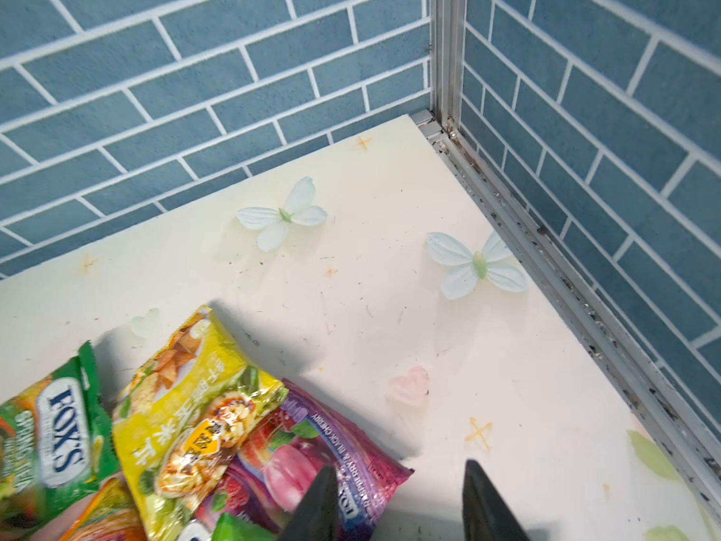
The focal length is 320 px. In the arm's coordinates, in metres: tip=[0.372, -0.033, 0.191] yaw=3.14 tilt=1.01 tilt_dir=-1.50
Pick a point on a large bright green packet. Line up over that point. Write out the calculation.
Large bright green packet: at (33, 456)
Where the gripper would land: (420, 492)
Error right in the image ≈ -0.322 m
Error up in the image ≈ 0.026 m
Image right, in the arm's axes = (cos(yaw), sin(yaw)) = (cos(3.14), sin(3.14)) = (-1.000, 0.002)
Image up, in the arm's axes = (-sin(yaw), cos(yaw)) = (-0.002, -1.000)
Move = error right × image right + error up × image up = -0.322 × (-1.000, 0.002) + 0.026 × (-0.002, -1.000) = (0.322, -0.027) m
Target = tip + move = (0.372, -0.033) + (0.322, -0.027) = (0.694, -0.060) m
Length of the move = √(0.322² + (-0.027)²) = 0.323 m
Already lined up (within 0.02 m)? 0.323 ≥ 0.02, so no
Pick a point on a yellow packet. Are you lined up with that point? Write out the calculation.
Yellow packet: at (195, 399)
Where the gripper would land: (420, 492)
Error right in the image ≈ -0.180 m
Error up in the image ≈ 0.063 m
Image right, in the arm's axes = (cos(yaw), sin(yaw)) = (cos(3.14), sin(3.14)) = (-1.000, 0.002)
Image up, in the arm's axes = (-sin(yaw), cos(yaw)) = (-0.002, -1.000)
Move = error right × image right + error up × image up = -0.180 × (-1.000, 0.002) + 0.063 × (-0.002, -1.000) = (0.180, -0.063) m
Target = tip + move = (0.372, -0.033) + (0.180, -0.063) = (0.552, -0.096) m
Length of the move = √(0.180² + (-0.063)²) = 0.191 m
Lined up (within 0.02 m)? 0.191 ≥ 0.02, so no
